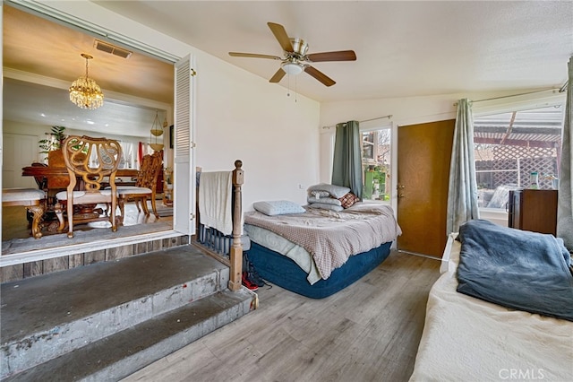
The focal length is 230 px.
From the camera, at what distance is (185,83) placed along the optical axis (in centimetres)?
263

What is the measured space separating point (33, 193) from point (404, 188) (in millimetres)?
4778

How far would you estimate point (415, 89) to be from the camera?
338 centimetres

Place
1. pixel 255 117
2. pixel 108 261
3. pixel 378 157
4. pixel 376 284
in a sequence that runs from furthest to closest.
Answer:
pixel 378 157 > pixel 255 117 > pixel 376 284 > pixel 108 261

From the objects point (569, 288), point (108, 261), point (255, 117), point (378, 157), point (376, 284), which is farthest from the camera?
point (378, 157)

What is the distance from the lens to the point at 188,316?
1764mm

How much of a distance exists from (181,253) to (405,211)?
3437mm

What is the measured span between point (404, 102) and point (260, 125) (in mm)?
2420

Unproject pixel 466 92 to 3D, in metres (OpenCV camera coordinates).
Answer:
(2.57, -1.39, 3.24)

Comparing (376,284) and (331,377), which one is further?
(376,284)

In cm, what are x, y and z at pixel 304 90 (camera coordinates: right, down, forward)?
(32, -178, 403)

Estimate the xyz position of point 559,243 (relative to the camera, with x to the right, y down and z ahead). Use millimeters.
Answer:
(2091, 402, 1747)

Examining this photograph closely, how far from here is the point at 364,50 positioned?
2.50m

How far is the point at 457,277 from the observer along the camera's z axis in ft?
4.79

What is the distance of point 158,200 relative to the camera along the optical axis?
6.83 meters

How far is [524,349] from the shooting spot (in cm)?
87

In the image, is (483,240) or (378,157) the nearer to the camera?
(483,240)

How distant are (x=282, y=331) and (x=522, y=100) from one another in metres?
3.89

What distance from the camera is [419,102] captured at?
3.65 m

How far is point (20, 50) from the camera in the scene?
120 inches

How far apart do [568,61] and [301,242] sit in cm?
308

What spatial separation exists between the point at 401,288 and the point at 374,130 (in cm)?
276

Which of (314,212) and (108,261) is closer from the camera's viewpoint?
(108,261)
